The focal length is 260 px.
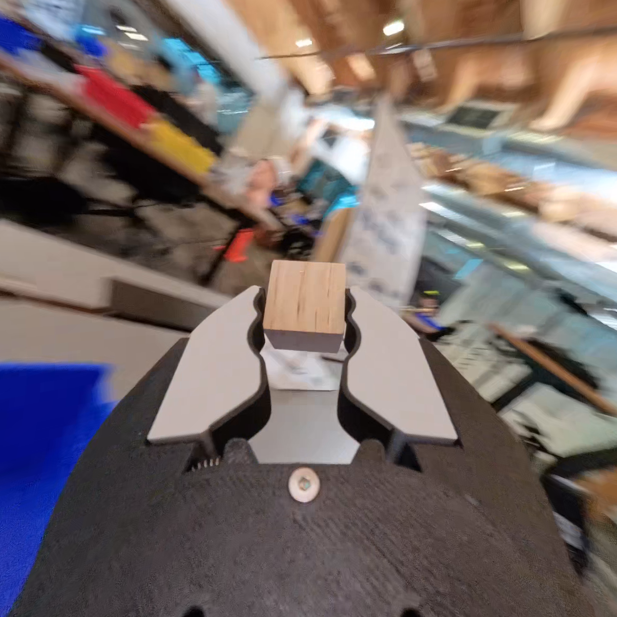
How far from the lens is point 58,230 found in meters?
1.54

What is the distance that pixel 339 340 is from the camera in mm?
132

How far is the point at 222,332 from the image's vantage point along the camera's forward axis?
9.5 cm

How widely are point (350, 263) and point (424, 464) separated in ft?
1.34

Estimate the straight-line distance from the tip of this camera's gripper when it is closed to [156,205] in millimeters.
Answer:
3492

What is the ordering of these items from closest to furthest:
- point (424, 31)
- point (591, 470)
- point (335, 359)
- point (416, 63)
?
point (335, 359) → point (591, 470) → point (424, 31) → point (416, 63)

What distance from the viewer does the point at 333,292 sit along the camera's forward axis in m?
0.13

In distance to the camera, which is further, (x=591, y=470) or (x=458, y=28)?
(x=458, y=28)

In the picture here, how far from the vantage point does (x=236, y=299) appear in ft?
0.37

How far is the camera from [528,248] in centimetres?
468.4

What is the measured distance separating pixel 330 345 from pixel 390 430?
0.246ft

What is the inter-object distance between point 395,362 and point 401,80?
560.9cm

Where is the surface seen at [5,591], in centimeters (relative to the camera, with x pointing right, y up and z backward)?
(-18.6, -17.3, -15.8)

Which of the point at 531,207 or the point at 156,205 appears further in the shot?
the point at 531,207

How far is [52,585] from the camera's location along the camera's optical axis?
0.136ft

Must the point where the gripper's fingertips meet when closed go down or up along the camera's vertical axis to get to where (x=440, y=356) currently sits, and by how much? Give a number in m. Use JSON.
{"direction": "down", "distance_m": 0.025}

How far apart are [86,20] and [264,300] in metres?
5.61

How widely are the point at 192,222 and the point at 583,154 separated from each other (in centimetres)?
394.2

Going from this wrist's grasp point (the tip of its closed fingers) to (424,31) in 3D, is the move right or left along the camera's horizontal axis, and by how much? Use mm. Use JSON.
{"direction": "right", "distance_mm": 1237}

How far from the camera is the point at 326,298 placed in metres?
0.13

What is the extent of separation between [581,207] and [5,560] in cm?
577.9

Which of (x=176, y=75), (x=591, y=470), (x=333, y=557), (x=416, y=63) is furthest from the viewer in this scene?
(x=176, y=75)

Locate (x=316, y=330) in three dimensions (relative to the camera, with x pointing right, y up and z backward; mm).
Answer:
(4, -11, -123)

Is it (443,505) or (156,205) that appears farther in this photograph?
(156,205)

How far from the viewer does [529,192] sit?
4.29 meters

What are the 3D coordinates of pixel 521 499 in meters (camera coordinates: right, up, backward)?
(0.042, -0.038, -0.052)

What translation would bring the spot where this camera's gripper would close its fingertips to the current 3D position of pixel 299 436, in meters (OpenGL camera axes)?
(-0.014, -0.222, -0.287)
